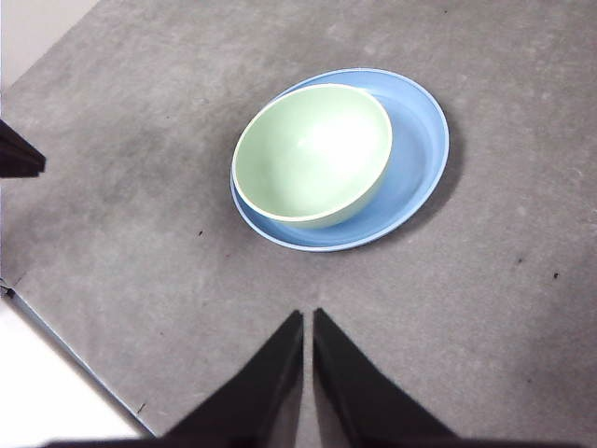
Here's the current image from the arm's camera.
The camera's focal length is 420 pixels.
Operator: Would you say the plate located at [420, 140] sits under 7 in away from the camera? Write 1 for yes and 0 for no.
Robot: 0
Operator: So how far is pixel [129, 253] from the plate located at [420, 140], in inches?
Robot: 11.9 in
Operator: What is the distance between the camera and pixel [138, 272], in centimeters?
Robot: 40.8 cm
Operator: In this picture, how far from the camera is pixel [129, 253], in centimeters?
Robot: 42.3 cm
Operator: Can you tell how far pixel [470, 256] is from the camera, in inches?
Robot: 12.6 in
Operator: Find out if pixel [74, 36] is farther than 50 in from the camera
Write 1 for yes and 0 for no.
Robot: 0
